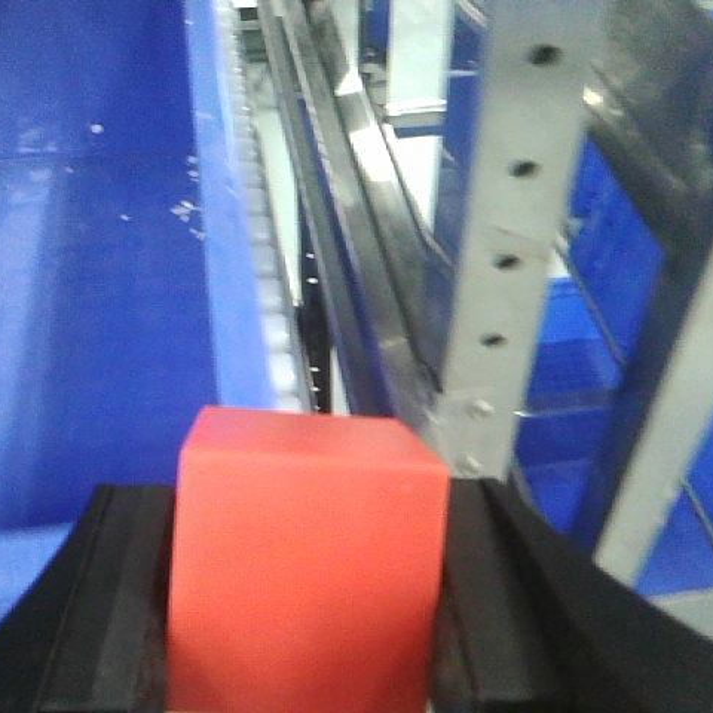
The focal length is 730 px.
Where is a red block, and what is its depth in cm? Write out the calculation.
Location: (312, 516)
Opposite edges: (172, 558), (441, 575)
Apparent size = √((441 − 172)² + (575 − 558)²) = 270 px
Physical size ≈ 3.3 cm
Depth = focal length × physical size / apparent size = 730 × 3.3 / 270 = 8.9 cm
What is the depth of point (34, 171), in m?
0.609
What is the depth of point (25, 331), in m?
0.495
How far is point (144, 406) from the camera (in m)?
0.455
